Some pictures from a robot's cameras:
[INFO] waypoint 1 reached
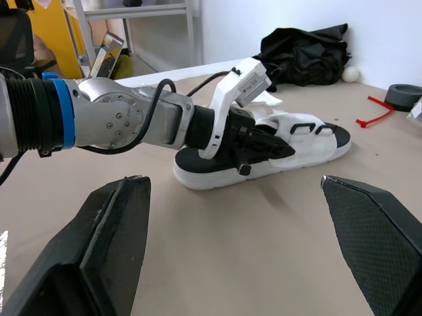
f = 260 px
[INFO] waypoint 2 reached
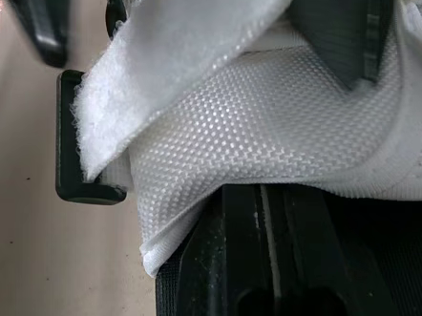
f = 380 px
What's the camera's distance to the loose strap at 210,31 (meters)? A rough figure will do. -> 0.06 m
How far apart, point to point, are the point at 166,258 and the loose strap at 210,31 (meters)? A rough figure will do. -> 0.05 m
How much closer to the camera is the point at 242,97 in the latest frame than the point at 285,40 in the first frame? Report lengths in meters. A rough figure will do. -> 0.65 m
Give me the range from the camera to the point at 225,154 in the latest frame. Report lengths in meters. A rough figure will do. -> 0.07 m
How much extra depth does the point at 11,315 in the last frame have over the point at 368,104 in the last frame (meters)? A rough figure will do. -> 0.06 m
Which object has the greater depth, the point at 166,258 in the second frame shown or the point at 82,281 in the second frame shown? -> The point at 82,281 in the second frame shown
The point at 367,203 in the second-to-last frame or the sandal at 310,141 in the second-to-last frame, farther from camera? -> The sandal at 310,141 in the second-to-last frame
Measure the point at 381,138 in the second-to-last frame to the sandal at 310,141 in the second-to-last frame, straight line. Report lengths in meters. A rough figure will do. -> 0.17 m
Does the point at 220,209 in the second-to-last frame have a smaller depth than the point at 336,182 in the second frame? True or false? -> False
